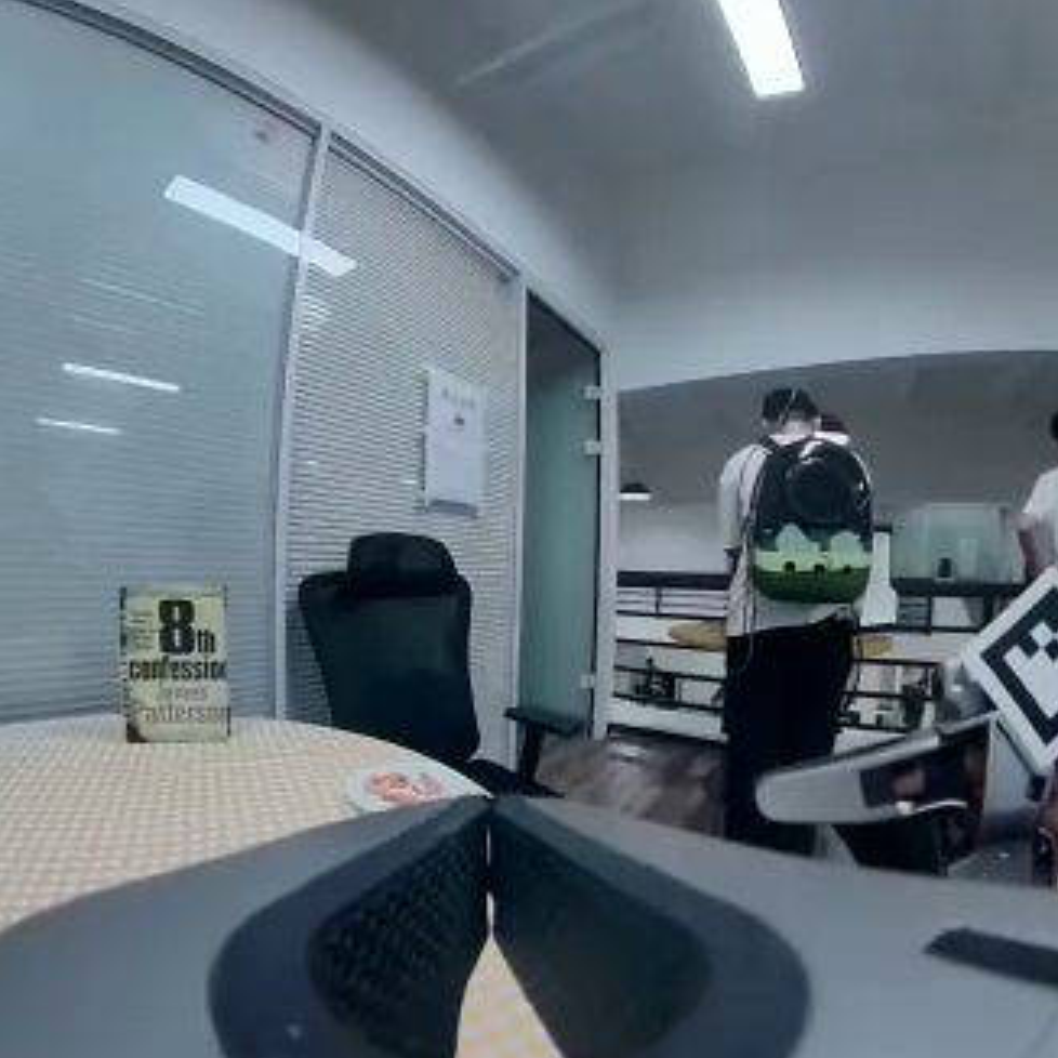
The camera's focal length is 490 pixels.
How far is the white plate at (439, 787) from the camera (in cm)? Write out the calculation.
Real span: about 16.0 cm
Edge pixels: (345, 787), (468, 787)
Span in pixels = 468 - 345 = 123 px
Depth = focal length * real span / span in pixels = 490 * 16.0 / 123 = 63.7 cm
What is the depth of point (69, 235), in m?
0.75
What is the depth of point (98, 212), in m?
0.79
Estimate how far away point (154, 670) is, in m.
0.69
